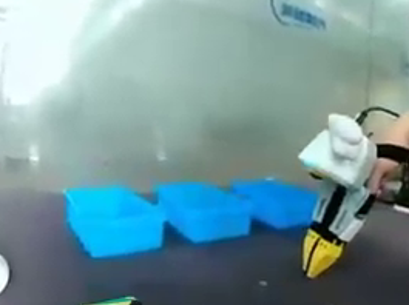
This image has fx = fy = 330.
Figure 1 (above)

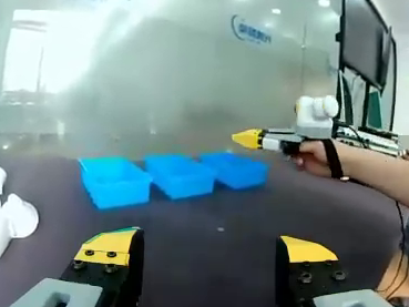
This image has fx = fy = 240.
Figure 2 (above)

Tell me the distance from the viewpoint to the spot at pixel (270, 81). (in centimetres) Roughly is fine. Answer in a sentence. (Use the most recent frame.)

Measured from the camera, the spot at pixel (270, 81) is 101 cm away.

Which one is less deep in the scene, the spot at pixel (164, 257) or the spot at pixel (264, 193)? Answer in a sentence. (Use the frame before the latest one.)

Of the spot at pixel (164, 257) and the spot at pixel (264, 193), nearest the camera position is the spot at pixel (164, 257).

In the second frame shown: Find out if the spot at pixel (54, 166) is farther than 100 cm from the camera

No.

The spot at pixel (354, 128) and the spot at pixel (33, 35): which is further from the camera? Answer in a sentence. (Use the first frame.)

Between the spot at pixel (354, 128) and the spot at pixel (33, 35), the one lying at greater depth is the spot at pixel (33, 35).

